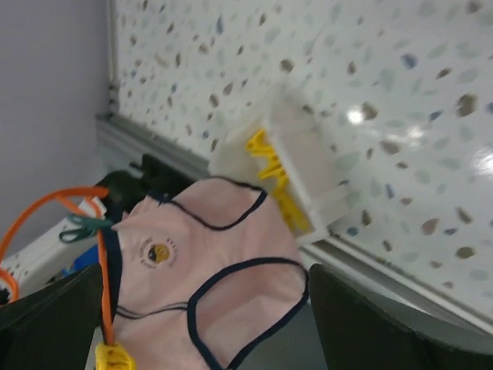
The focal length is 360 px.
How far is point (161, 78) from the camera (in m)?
0.607
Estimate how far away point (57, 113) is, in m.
0.750
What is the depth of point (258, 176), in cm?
50.0
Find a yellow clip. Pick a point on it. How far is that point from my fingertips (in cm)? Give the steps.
Where the fingertips would meet: at (205, 267), depth ≈ 14.9 cm
Yellow clip: at (113, 357), depth ≈ 25.5 cm
Forward = object depth - fingertip depth = 25.5 - 14.9 = 10.6 cm
Right of the fingertips ≈ -6.7 cm
Down from the fingertips ≈ 7.7 cm
Straight-line distance = √(forward² + right² + down²) = √(10.6² + (-6.7)² + 7.7²) = 14.7 cm
